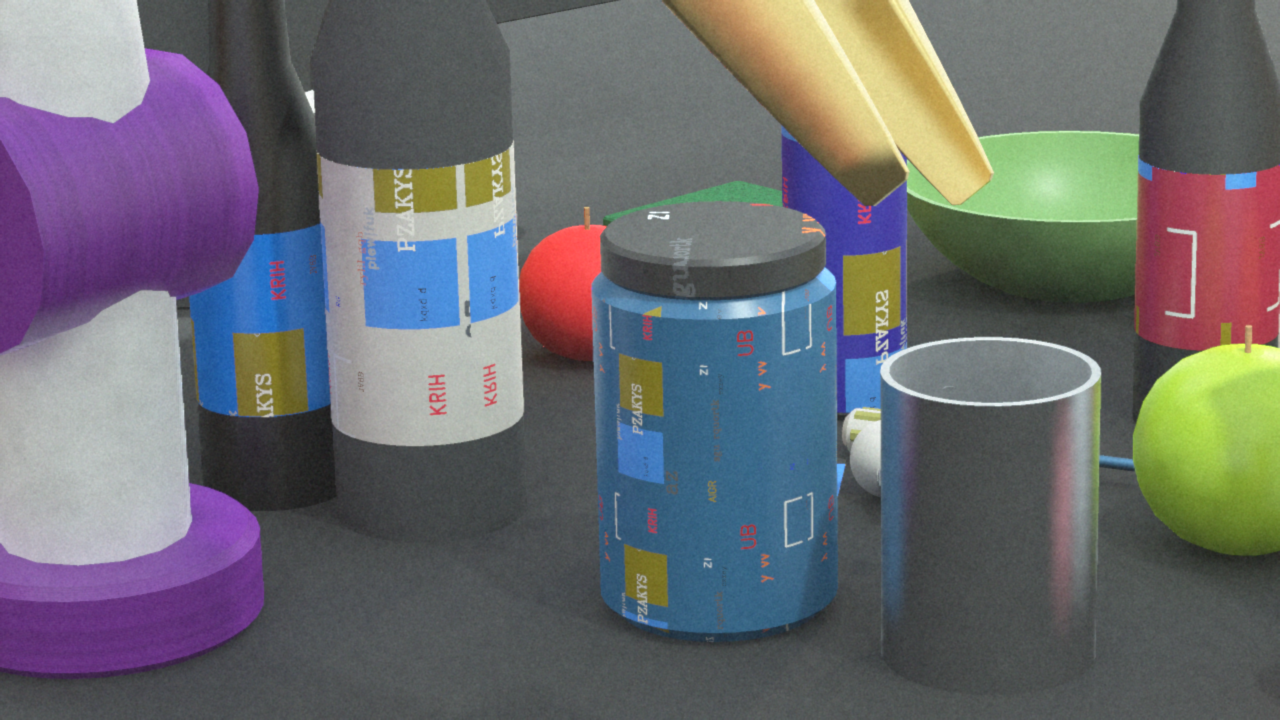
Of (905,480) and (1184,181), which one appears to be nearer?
(905,480)

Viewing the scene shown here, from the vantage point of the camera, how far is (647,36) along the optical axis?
2144mm

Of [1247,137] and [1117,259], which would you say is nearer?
[1247,137]

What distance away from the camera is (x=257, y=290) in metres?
1.285

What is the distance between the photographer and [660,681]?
44.98 inches

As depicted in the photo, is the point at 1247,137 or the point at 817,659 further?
the point at 1247,137

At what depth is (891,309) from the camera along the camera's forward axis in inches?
54.73

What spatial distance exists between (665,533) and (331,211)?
19.7cm

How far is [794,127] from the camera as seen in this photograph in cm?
88.0

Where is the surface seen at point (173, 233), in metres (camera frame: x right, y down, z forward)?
(-0.163, -0.044, 1.143)

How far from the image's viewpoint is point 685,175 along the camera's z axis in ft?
5.909

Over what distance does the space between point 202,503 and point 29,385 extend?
101mm

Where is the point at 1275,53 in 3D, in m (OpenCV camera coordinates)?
(0.398, -0.192, 2.050)

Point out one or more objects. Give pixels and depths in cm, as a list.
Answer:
- jar (716, 420): 114.3 cm

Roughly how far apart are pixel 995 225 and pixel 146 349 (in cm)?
49.4

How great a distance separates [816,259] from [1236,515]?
0.191 m

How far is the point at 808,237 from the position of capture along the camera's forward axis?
1153 millimetres

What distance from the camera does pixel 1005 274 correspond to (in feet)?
5.038
